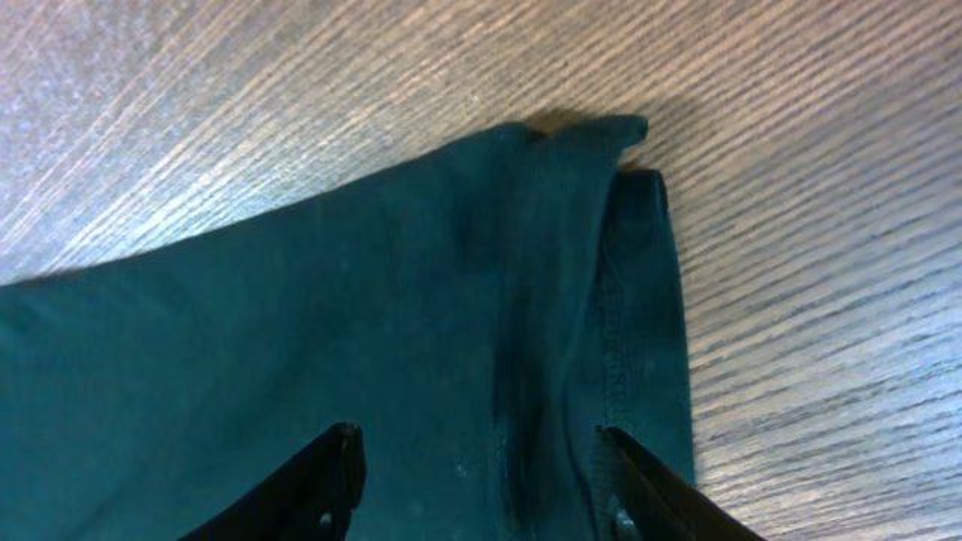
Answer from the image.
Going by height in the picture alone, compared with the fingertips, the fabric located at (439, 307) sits higher.
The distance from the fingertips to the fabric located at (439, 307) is 4.6 cm.
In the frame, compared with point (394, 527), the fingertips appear higher.
